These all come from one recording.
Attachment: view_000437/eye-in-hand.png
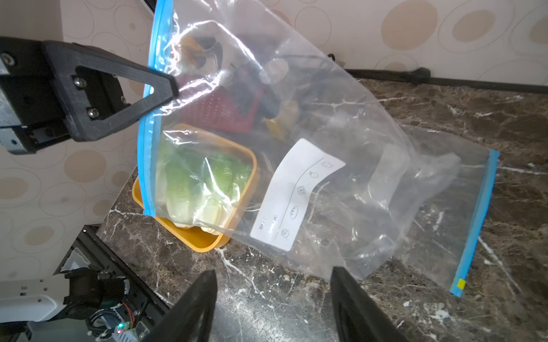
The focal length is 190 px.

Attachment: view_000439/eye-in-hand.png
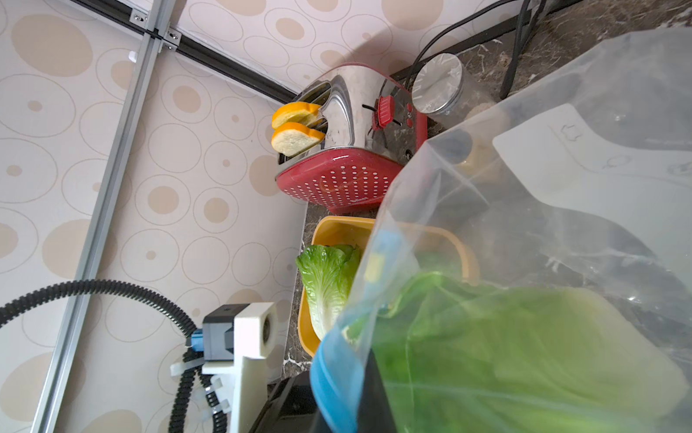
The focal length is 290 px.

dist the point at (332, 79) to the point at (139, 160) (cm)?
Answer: Roughly 46 cm
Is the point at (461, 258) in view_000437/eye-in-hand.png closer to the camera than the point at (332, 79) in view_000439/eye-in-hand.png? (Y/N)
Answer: Y
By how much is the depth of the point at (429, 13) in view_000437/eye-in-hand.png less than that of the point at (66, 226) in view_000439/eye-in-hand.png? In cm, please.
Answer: 17 cm
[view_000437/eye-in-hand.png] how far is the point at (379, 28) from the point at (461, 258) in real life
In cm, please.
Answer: Roughly 48 cm
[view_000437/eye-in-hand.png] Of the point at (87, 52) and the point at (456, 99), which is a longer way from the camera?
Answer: The point at (456, 99)
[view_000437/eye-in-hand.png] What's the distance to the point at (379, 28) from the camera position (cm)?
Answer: Roughly 45 cm
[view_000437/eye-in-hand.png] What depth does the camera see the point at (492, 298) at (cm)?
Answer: Roughly 30 cm
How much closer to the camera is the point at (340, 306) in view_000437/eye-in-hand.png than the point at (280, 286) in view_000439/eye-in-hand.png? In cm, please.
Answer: 75 cm
